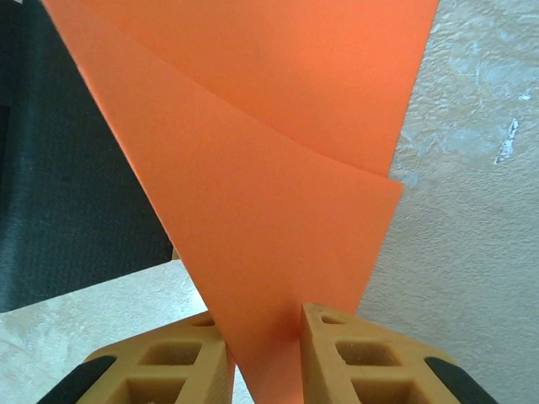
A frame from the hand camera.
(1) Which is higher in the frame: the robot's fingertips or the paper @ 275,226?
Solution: In the frame, the paper @ 275,226 appears higher than the robot's fingertips.
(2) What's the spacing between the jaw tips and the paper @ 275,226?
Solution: Around 1.2 in to the paper @ 275,226.
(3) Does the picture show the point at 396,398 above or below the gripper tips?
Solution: The point at 396,398 appears below the gripper tips in the picture.
